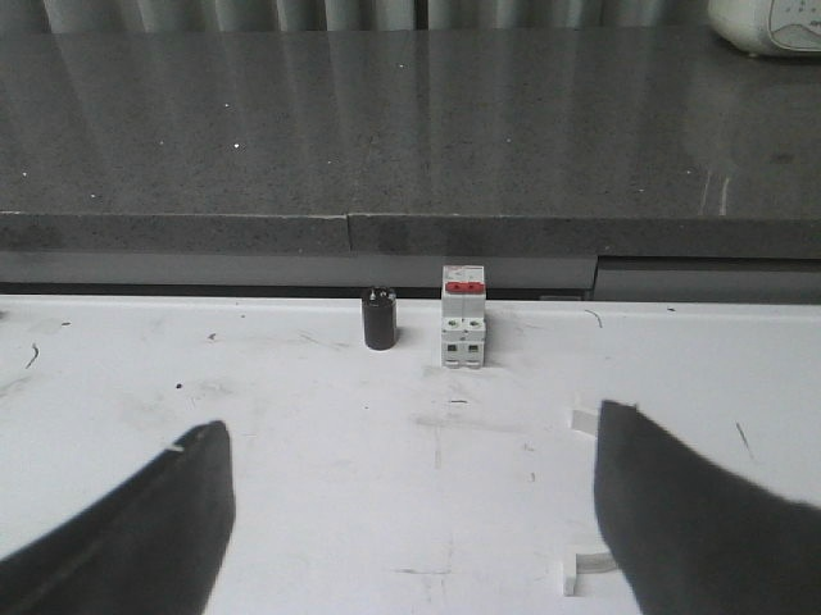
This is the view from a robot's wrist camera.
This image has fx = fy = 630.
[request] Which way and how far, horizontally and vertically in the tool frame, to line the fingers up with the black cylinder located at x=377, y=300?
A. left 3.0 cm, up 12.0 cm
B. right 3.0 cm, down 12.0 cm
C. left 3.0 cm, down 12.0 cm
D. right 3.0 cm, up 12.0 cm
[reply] C
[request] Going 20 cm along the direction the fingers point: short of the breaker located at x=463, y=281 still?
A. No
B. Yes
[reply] B
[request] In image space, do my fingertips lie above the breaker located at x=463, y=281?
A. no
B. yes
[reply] A
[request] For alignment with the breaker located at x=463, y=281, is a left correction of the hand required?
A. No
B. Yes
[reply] A
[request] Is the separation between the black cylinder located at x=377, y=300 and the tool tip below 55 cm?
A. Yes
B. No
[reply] A
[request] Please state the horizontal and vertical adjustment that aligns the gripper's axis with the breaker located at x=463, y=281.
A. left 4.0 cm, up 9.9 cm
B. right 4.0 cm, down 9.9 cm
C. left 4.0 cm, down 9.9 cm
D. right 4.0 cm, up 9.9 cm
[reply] B
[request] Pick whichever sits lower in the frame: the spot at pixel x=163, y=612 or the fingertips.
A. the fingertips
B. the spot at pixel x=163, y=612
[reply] B
